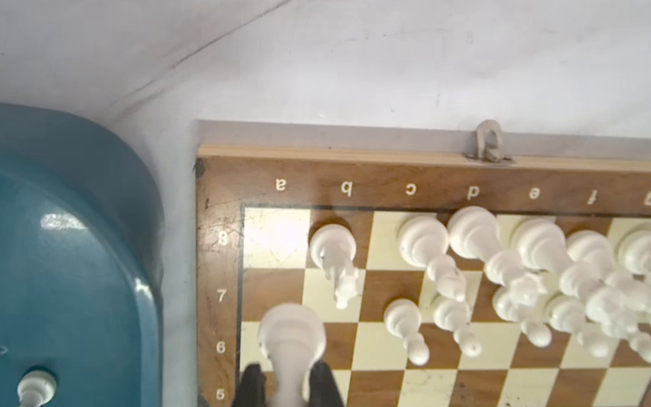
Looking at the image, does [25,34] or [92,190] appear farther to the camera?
[25,34]

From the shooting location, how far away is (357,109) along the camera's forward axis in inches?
6.37

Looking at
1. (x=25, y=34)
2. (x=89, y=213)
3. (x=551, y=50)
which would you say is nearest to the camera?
(x=89, y=213)

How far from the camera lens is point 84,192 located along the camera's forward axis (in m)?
0.094

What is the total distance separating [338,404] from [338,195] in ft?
0.282

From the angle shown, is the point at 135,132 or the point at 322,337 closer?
the point at 322,337

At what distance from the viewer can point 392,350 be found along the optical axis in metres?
0.198

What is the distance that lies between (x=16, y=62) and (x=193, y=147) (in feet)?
0.225

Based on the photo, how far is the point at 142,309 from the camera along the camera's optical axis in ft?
0.349

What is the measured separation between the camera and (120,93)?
0.143 m

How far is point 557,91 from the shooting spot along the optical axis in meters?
0.173

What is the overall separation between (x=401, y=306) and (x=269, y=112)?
9.4cm

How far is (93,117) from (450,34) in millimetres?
140

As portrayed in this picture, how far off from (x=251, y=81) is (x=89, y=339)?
0.134 m

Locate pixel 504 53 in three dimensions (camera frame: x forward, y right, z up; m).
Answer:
(0.162, 0.069, 0.056)

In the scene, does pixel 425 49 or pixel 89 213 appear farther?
pixel 425 49

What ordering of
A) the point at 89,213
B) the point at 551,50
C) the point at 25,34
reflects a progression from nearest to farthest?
the point at 89,213 < the point at 25,34 < the point at 551,50

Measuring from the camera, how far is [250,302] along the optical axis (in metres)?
0.174

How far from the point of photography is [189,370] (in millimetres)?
204

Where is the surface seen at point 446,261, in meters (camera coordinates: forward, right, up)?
(0.153, 0.042, -0.018)

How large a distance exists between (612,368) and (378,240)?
0.468ft

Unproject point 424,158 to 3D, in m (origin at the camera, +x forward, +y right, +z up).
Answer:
(0.168, 0.039, 0.018)

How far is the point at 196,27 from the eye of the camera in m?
0.138
